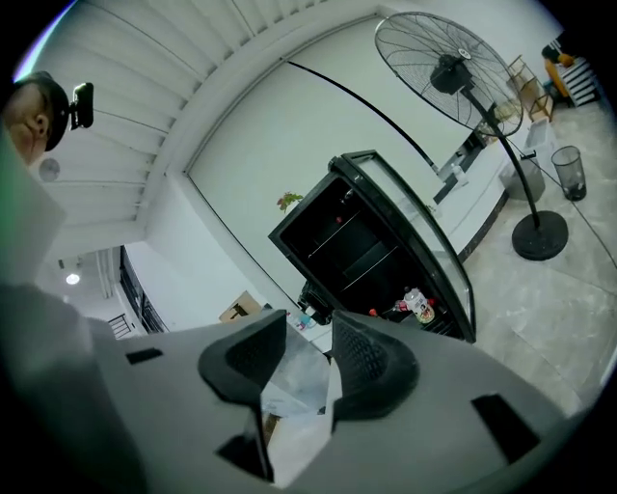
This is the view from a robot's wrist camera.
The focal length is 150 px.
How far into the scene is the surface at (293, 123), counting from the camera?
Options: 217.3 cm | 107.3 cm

107.3 cm

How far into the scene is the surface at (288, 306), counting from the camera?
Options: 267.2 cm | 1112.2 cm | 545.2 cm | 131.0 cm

131.0 cm

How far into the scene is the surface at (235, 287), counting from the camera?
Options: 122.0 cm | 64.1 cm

122.0 cm

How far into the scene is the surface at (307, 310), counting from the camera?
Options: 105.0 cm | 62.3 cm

105.0 cm

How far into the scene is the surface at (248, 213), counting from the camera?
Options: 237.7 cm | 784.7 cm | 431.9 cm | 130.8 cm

130.8 cm

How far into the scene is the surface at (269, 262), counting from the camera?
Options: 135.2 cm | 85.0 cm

135.2 cm

